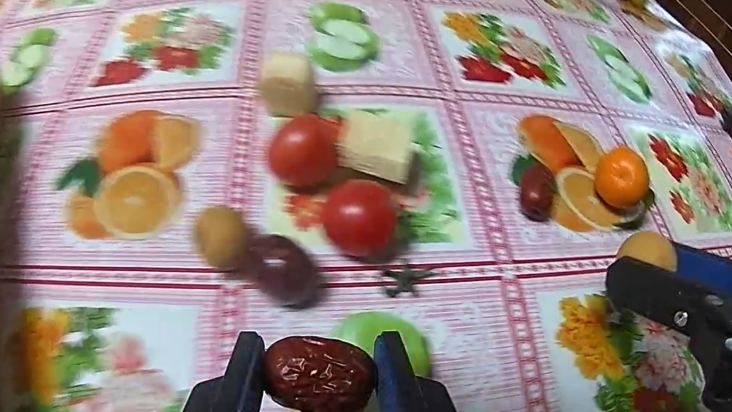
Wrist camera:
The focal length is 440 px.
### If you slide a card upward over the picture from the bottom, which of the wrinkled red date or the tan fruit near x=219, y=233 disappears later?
the tan fruit

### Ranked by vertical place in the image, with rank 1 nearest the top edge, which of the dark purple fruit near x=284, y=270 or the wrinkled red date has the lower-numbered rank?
the dark purple fruit

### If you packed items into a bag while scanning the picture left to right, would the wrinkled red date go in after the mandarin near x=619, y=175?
no

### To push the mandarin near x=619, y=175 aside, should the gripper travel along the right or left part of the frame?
right

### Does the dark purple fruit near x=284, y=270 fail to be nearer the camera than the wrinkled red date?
yes

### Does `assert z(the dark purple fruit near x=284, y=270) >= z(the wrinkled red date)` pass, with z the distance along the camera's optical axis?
yes

